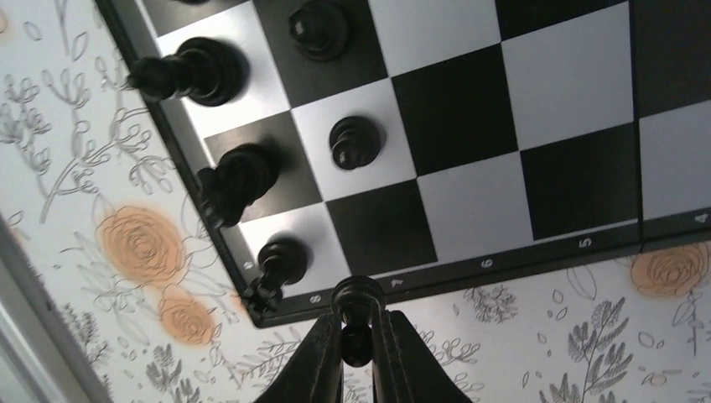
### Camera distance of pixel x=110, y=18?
about 4 in

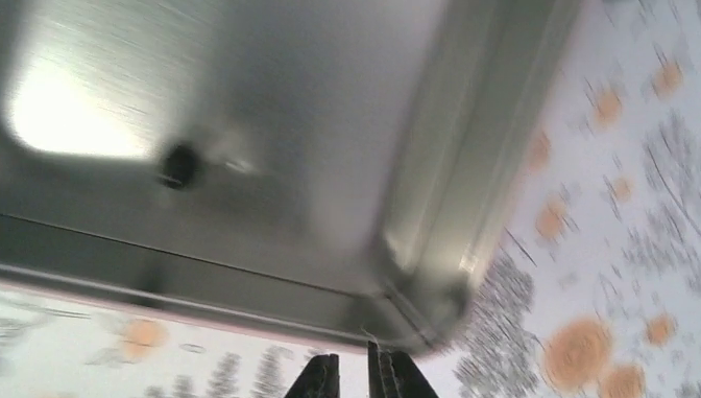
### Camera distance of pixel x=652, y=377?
about 10 in

